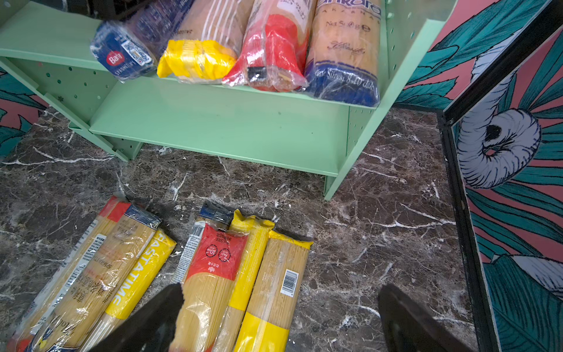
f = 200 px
Input: Of the two ends of the x-interval covering the red pack at (268,67) and the yellow pack at (151,260), which, right or left, is set by the red pack at (268,67)?
Output: Right.
Input: Which word wrongly describes where the yellow pack at (151,260) is relative to the red pack at (268,67), right or left?
Output: Right.
Input: If a cord tied at the lens exactly reached the red pack at (268,67), would it be too short for the yellow pack at (151,260)?
Output: Yes.
Input: If a flash went off at the camera, which object would its light reach last, the red pack at (268,67) or the yellow pack at (151,260)?
Output: The yellow pack.
